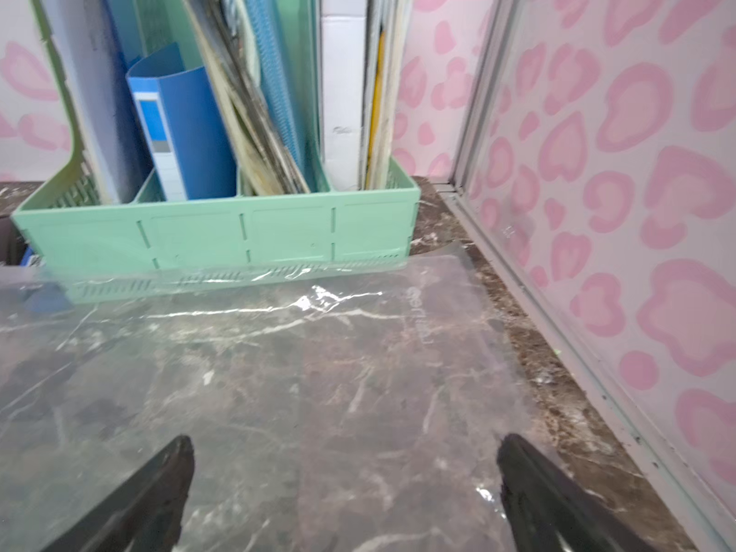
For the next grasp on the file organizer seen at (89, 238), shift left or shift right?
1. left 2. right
1.
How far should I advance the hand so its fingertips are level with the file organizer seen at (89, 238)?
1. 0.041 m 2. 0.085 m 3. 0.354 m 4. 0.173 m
4.
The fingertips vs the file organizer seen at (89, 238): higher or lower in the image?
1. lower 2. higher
1.
